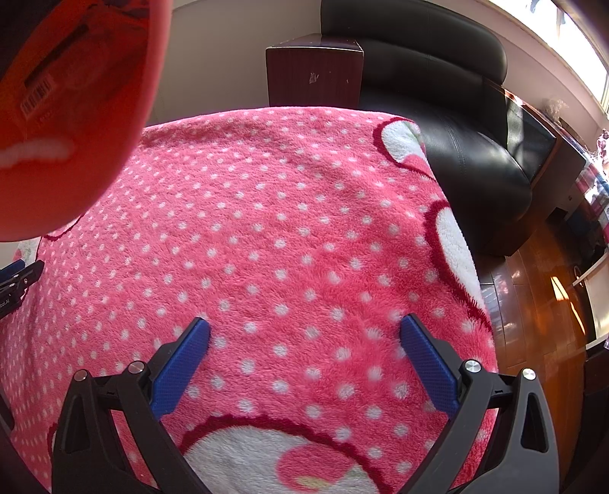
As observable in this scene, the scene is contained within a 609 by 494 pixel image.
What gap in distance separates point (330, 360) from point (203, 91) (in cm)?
139.4

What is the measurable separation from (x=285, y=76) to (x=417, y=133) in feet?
0.97

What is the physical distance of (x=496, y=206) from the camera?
479 millimetres

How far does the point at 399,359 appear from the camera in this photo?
0.326ft

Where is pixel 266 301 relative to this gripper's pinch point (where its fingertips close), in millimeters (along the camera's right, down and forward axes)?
(-22, -9, -9)

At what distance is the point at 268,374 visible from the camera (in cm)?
9.9

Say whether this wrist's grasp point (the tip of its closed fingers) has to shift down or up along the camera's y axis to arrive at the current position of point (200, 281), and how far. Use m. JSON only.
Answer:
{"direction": "up", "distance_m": 0.018}

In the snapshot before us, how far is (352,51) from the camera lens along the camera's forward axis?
0.975ft

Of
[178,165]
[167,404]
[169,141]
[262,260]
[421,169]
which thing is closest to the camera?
[167,404]

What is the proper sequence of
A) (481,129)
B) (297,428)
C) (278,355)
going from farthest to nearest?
(481,129), (278,355), (297,428)

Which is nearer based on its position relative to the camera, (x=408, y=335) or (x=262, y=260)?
(x=408, y=335)

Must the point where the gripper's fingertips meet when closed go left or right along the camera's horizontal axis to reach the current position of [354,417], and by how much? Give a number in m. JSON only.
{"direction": "right", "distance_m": 0.021}

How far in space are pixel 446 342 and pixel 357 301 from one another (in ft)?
0.17

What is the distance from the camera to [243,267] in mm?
132

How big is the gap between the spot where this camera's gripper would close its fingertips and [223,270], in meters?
0.05

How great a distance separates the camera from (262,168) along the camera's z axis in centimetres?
18.0

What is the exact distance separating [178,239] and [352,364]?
13.2 cm

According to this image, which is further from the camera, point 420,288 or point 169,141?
point 169,141

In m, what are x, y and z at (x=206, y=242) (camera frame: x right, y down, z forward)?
(-0.064, -0.005, 0.142)

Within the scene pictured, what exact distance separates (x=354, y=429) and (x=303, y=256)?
0.10m

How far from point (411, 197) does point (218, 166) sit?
0.520ft

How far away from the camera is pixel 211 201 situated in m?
0.16

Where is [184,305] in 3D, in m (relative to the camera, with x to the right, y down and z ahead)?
(-0.069, 0.031, 0.118)

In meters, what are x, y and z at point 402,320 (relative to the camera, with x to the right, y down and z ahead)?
(0.048, 0.035, 0.106)

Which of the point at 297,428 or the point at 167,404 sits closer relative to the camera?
the point at 167,404

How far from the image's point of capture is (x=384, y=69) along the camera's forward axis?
0.61m

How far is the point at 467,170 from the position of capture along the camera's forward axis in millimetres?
447
